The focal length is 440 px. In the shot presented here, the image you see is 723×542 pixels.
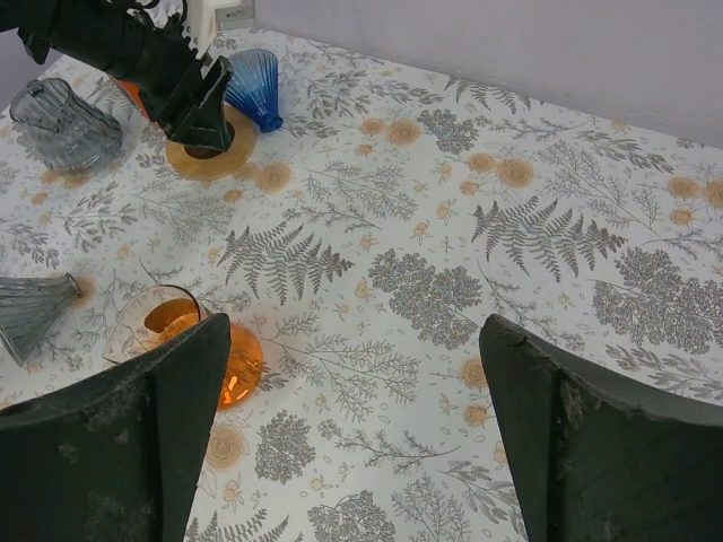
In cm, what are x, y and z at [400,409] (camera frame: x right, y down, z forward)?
(3.8, 12.8, 41.3)

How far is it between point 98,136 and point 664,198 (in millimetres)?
679

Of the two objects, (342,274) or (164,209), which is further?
(164,209)

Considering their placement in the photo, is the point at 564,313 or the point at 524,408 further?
the point at 564,313

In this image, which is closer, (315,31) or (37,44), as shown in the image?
(37,44)

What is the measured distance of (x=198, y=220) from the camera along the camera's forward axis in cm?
53.8

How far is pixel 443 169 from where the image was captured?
0.524 metres

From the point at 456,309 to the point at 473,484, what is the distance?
0.161 metres

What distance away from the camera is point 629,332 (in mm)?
417

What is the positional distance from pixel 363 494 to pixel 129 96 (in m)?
0.582

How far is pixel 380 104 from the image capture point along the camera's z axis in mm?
583

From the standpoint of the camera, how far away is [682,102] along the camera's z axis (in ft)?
1.578

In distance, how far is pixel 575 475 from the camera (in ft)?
0.284

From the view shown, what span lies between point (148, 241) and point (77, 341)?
0.137m

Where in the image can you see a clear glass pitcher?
(62, 125)

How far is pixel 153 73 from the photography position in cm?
41.1

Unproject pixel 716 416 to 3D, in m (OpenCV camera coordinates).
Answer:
(0.054, 0.022, 0.066)

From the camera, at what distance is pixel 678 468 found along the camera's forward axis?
59mm
